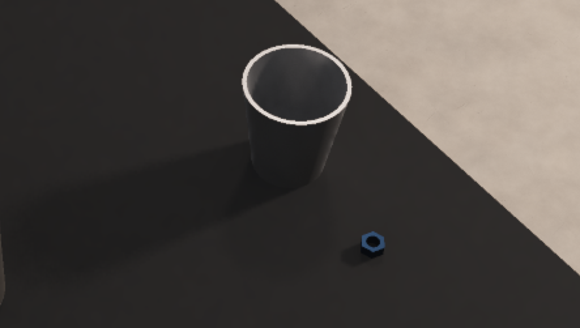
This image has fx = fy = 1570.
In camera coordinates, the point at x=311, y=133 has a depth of 111.1 cm.
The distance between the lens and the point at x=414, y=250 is 114.1 cm.
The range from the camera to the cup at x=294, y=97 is 117.7 cm.
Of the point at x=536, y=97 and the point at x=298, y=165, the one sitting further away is the point at x=536, y=97.
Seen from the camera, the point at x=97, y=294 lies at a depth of 109.4 cm.
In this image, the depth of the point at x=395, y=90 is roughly 223.0 cm.
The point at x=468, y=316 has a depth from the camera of 110.7 cm.
